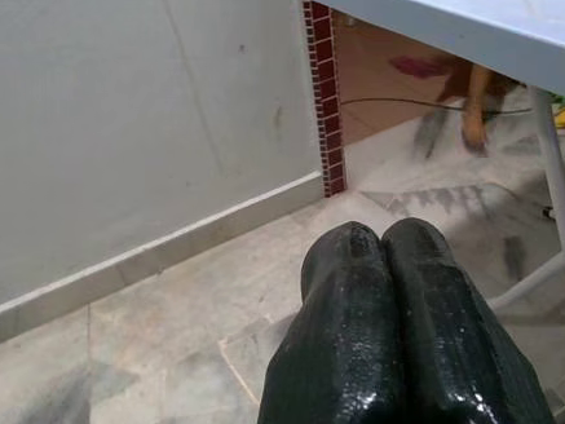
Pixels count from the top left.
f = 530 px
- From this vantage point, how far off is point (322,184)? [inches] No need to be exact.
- approx. 55 inches
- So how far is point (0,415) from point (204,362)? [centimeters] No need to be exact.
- approx. 40 centimeters
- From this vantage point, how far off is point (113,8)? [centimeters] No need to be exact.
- approx. 97 centimeters
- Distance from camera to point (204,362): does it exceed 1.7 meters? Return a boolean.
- false
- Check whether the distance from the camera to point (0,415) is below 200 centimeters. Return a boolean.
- true
